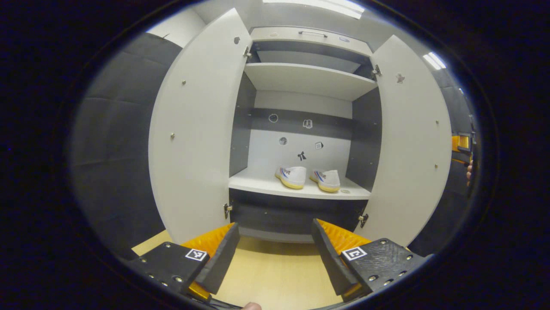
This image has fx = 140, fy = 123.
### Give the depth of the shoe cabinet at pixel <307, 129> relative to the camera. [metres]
0.647

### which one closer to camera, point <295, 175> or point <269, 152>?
point <295, 175>

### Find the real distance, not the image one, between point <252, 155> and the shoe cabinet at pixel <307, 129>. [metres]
0.315

